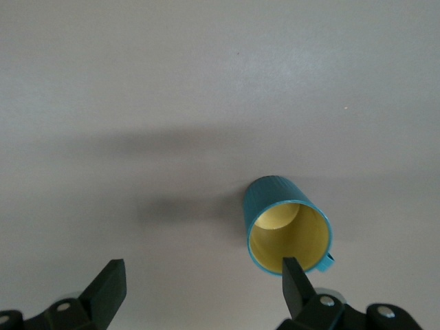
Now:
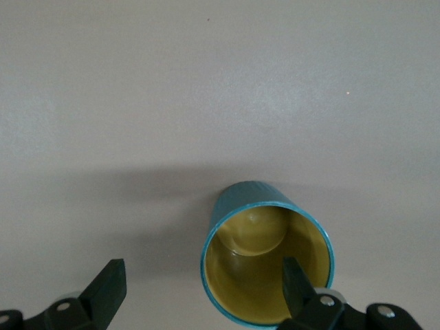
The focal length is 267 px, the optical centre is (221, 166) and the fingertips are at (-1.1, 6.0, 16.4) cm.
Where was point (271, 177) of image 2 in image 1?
[286, 170]
